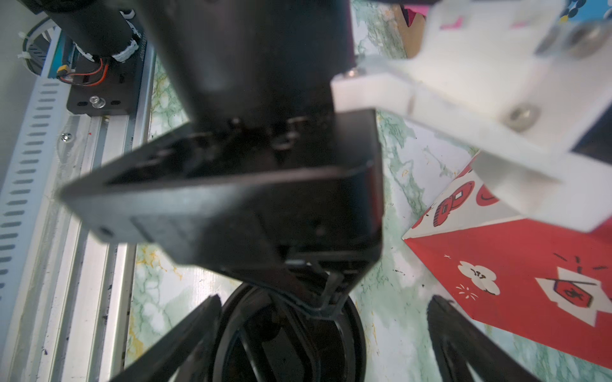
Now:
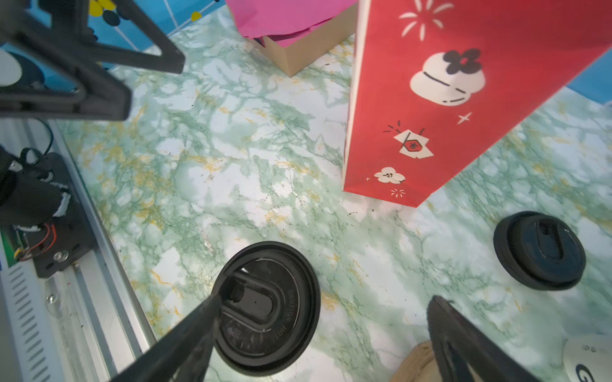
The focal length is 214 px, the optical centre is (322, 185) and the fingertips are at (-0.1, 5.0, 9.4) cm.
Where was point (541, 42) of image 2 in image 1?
out of view
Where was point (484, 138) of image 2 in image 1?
out of view
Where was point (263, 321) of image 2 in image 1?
out of view
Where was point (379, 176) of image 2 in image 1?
[464, 265]
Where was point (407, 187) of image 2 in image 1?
[487, 300]
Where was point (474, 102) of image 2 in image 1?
out of view
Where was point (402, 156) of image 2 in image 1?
[533, 284]
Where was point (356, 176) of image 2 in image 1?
[438, 245]
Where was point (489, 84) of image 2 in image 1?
out of view
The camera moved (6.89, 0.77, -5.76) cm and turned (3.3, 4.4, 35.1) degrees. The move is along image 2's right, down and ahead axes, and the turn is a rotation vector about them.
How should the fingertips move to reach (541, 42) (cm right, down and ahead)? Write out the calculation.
Same point in image 1: out of view, so can't triangulate
Estimated depth ~ 9.8 cm
Right of the camera ~ 10.0 cm
Down from the camera ~ -6.2 cm
Offset = (right, down, depth) - fingertips = (10.0, -6.2, 9.8) - (-0.1, 5.0, 9.4) = (10.1, -11.2, 0.4) cm
Between the fingers? no
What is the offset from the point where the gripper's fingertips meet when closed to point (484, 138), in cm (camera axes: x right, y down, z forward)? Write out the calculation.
Same point in image 1: out of view, so can't triangulate
Estimated depth ~ 15.9 cm
Right of the camera ~ 11.9 cm
Down from the camera ~ -3.3 cm
Offset = (right, down, depth) - fingertips = (11.9, -3.3, 15.9) - (-0.1, 5.0, 9.4) = (12.0, -8.3, 6.5) cm
Between the fingers? no
